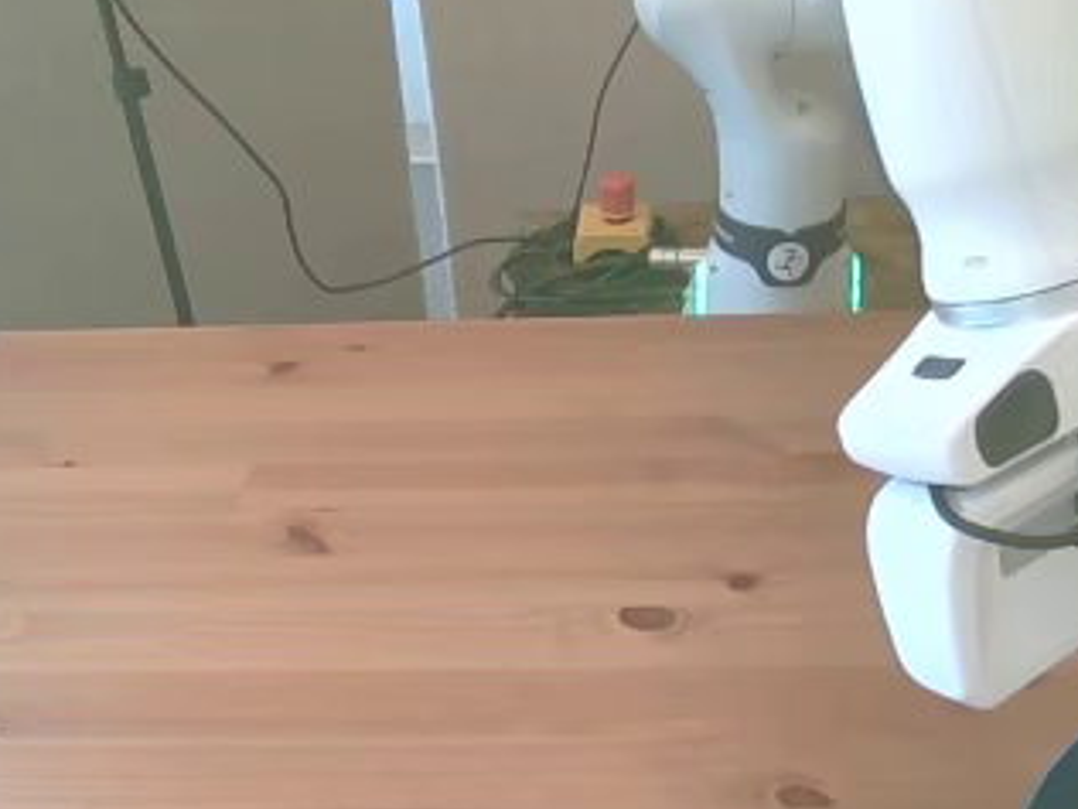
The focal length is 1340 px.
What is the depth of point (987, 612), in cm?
44.2
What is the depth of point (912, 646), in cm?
45.7
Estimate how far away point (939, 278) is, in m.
0.450
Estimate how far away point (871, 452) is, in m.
0.449
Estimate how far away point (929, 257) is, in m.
0.455
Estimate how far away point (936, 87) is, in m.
0.414
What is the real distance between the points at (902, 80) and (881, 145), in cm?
2.9
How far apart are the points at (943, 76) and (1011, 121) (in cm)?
2.5
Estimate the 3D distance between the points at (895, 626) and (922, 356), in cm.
9.3
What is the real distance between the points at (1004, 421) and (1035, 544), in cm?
5.3
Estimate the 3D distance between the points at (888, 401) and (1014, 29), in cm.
12.4
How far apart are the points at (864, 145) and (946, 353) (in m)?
0.095
